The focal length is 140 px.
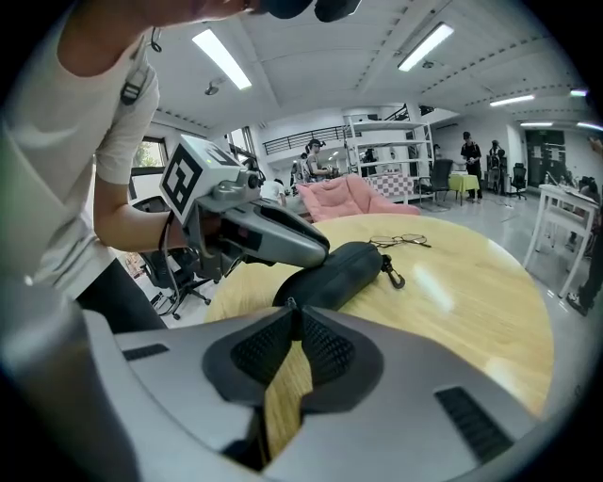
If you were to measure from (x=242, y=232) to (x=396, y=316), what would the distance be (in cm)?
19.7

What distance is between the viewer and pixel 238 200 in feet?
0.493

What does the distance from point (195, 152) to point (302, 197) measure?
0.961 meters

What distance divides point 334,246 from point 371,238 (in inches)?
3.65

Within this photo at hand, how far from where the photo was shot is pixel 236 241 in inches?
5.32

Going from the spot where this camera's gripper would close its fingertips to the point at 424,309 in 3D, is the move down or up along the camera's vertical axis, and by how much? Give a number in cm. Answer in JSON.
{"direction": "down", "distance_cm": 3.5}

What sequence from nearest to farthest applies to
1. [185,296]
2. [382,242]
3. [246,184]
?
[246,184], [382,242], [185,296]

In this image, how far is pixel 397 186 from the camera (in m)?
1.800

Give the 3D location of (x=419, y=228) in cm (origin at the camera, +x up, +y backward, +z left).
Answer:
(2.5, -30.3, -31.2)

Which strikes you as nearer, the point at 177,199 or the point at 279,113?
the point at 177,199

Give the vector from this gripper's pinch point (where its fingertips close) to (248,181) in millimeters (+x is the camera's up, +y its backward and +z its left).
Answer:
(123, -57, 57)

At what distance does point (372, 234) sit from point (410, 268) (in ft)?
0.514

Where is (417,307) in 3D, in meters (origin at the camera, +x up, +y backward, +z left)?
(-0.087, -0.136, -0.147)

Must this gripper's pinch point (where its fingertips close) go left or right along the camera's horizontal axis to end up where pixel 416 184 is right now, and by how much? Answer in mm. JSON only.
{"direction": "right", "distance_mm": 2692}

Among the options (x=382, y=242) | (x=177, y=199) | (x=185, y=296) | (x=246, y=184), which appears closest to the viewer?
(x=177, y=199)

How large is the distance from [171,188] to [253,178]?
97mm

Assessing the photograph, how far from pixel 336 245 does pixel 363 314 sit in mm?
205

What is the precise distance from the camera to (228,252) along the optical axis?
0.153 metres

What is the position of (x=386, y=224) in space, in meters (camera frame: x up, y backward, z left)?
(0.039, -0.376, -0.255)

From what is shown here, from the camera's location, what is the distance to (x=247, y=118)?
107.14 inches

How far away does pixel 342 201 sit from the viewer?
1201mm

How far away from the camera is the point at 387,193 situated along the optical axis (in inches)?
72.79

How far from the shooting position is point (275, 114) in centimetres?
285.9

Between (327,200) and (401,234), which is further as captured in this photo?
(327,200)

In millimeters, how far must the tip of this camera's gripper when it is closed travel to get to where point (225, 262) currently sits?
99

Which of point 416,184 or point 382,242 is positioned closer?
point 382,242

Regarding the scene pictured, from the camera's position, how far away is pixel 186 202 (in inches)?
4.65
